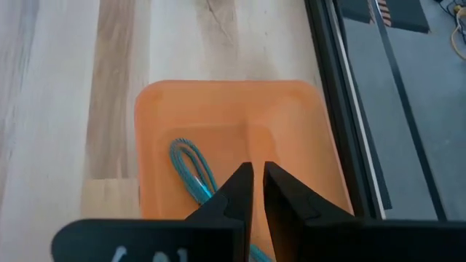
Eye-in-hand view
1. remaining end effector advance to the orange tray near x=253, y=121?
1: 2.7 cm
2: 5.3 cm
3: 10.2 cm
3: 10.2 cm
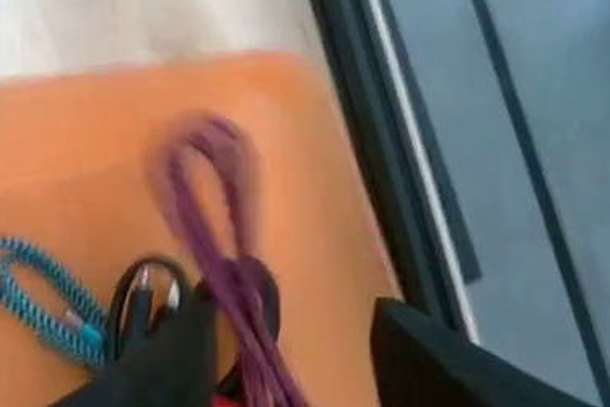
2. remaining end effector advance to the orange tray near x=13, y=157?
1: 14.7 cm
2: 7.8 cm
2: 7.8 cm
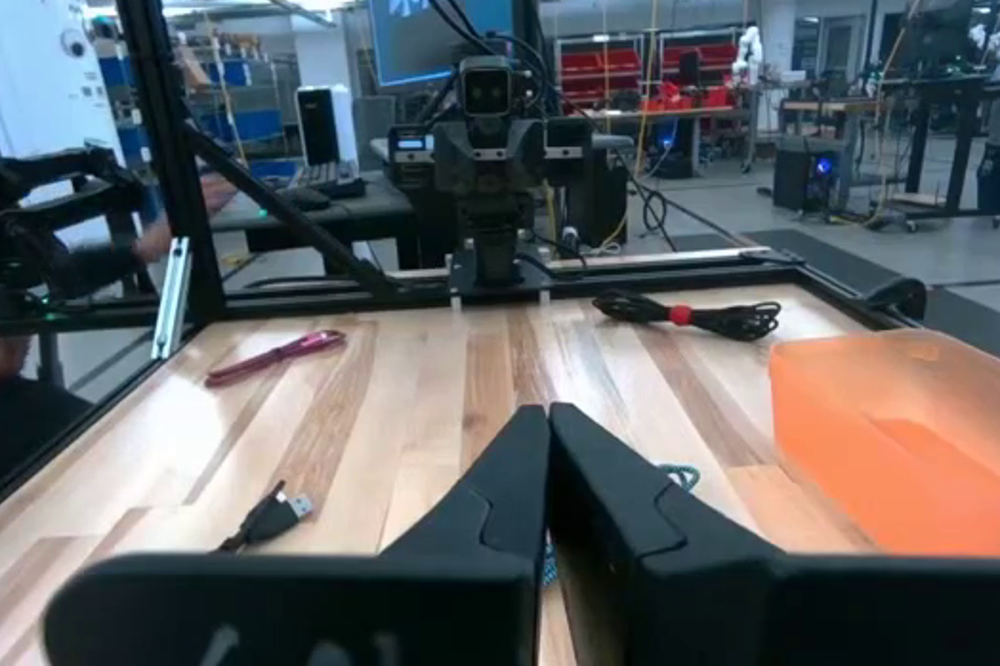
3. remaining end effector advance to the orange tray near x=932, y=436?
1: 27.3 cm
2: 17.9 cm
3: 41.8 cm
1: 27.3 cm
